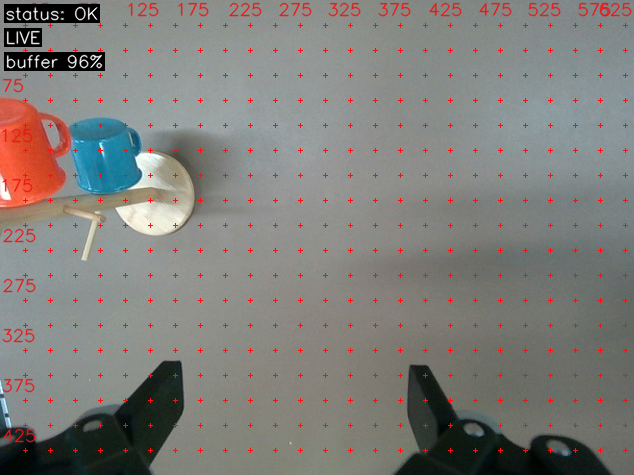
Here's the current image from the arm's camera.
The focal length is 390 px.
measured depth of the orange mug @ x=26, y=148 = 13 inches
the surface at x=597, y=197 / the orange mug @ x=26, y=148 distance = 27 inches
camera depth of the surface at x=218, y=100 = 22 inches
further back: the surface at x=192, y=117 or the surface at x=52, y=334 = the surface at x=52, y=334
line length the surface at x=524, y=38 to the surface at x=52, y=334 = 35 inches
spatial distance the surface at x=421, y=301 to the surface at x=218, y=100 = 17 inches
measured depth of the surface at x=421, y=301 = 24 inches
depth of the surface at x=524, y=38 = 20 inches
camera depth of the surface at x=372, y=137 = 22 inches
